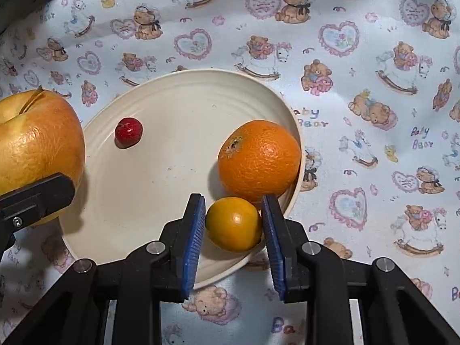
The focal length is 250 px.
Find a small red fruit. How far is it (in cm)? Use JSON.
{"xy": [128, 132], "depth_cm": 20.5}
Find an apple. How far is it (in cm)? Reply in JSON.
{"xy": [25, 143], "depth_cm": 9.1}
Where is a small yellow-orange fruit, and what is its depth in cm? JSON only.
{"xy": [233, 224], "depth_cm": 11.2}
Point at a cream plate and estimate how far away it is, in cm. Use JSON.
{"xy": [160, 171], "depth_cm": 18.8}
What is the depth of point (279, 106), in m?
0.19
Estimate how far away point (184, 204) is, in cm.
16.6
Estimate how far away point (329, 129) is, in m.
0.19
